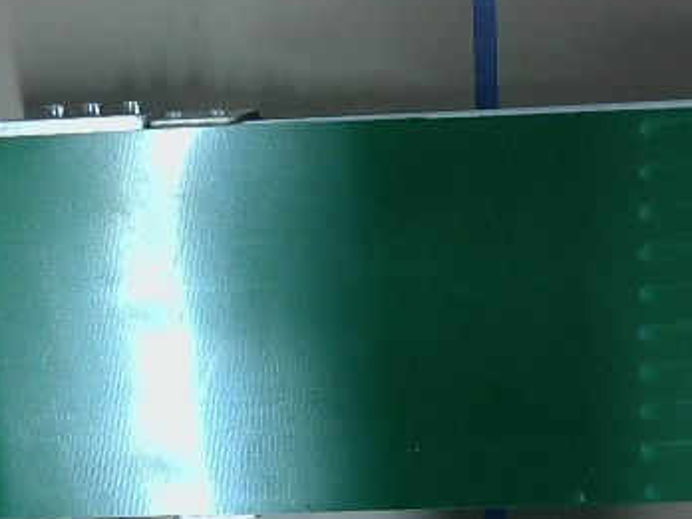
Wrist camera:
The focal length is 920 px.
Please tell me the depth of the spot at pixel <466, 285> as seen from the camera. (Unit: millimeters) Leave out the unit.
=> 345
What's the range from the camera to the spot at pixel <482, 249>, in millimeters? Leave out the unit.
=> 343
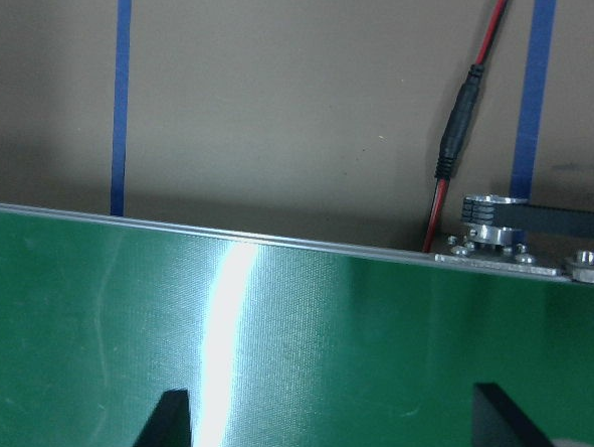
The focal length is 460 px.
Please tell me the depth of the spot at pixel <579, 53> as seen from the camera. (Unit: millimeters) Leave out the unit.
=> 224
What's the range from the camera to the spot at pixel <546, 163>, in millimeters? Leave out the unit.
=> 232
